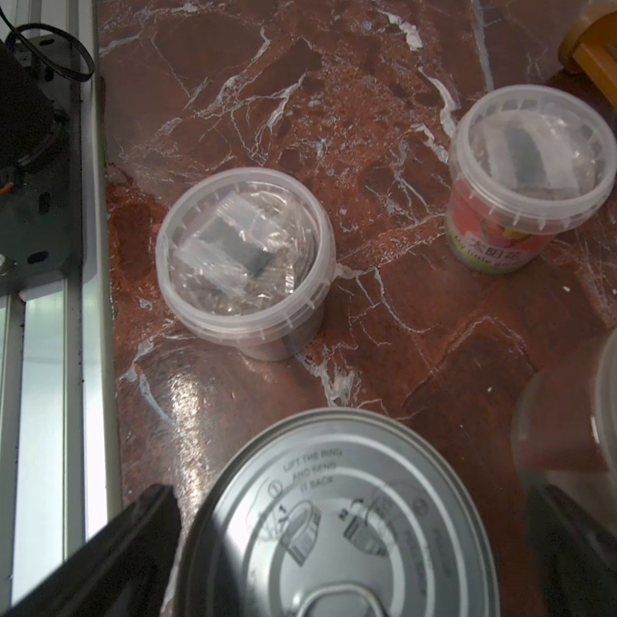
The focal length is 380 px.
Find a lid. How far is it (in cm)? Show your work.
Pixel: (337, 528)
Edges: (198, 514), (477, 514)
Size in the image = 477 - 198 = 279 px
Real size ~ 7.0 cm
Distance from the camera = focal length * real size / size in the image = 380 * 7.0 / 279 = 9.5 cm
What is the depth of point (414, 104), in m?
0.268
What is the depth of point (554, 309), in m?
0.204
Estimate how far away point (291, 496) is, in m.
0.098
